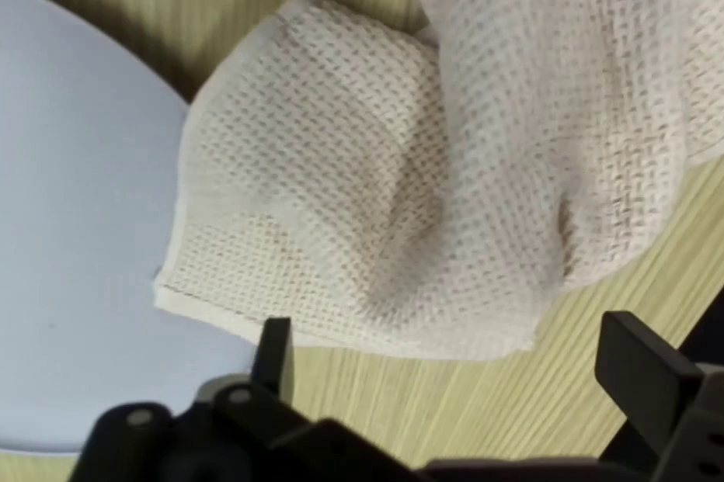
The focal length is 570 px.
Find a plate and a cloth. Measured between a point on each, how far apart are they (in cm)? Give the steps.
Plate: pixel (0, 223), depth ≈ 25.6 cm
Cloth: pixel (334, 177), depth ≈ 21.0 cm
Offset across the image ≈ 15.2 cm
Depth offset = 25.6 − 21.0 = 4.6 cm
Straight-line distance = √(offset across the image² + depth offset²) = √(15.2² + 4.6²) = 15.9 cm
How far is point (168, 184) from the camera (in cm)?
24.7
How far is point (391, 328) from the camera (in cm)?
23.0
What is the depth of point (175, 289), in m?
0.28
